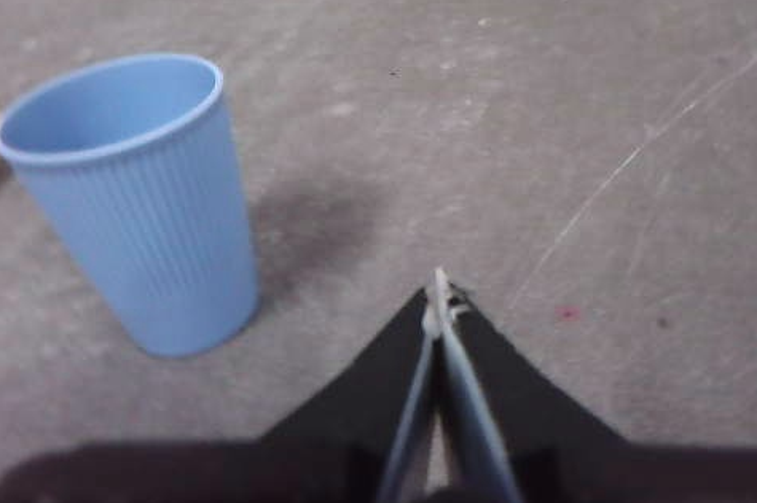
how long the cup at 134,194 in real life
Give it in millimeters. approximately 123 mm
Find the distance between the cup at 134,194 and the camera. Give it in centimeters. approximately 24.6 cm
